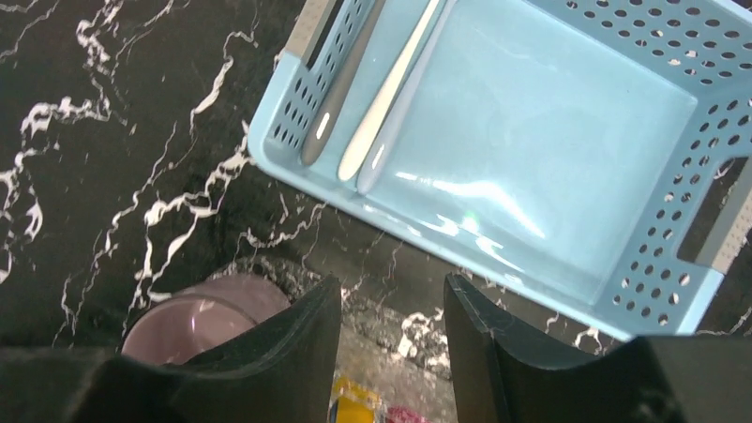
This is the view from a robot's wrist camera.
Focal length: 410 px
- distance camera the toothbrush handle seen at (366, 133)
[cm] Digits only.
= 30.7
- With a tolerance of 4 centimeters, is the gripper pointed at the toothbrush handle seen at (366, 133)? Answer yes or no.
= no
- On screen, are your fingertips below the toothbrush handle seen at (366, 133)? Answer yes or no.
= yes
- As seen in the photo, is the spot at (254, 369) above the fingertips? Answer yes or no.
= no
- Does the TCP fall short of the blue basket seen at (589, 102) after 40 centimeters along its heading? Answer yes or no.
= no
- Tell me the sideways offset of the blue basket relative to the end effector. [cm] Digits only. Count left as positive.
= -16.1
